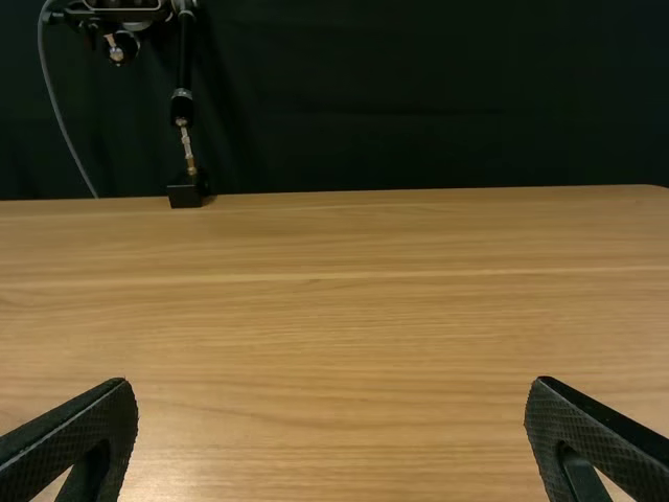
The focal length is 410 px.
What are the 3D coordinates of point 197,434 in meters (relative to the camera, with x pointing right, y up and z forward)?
(-0.086, -0.119, 0.265)

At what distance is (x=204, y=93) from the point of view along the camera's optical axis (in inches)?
26.30

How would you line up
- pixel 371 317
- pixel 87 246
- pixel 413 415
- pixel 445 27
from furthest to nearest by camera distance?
1. pixel 445 27
2. pixel 87 246
3. pixel 371 317
4. pixel 413 415

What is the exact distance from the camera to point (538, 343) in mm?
325

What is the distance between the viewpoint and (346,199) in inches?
23.37

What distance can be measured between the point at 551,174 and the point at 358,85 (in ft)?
1.195

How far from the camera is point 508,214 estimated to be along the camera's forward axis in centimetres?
53.2

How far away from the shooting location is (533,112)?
0.647 m

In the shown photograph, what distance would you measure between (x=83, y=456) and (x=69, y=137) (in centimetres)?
76.5

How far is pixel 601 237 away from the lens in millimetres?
470

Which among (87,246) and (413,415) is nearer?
(413,415)

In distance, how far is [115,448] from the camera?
0.087 metres

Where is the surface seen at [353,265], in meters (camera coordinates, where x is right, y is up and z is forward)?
(0.028, -0.013, 0.439)

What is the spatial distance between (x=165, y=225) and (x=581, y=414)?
0.540 metres

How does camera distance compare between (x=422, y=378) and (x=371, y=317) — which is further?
(x=371, y=317)

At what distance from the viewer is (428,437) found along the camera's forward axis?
0.842 feet

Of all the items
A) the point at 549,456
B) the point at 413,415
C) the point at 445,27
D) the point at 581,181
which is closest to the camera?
the point at 549,456

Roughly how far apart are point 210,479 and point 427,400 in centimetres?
14.9

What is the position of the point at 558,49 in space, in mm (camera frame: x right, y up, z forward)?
(348, 307, 604)

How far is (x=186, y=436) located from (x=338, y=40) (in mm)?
580

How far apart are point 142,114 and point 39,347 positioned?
45.9 cm

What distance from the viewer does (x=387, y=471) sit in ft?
0.783
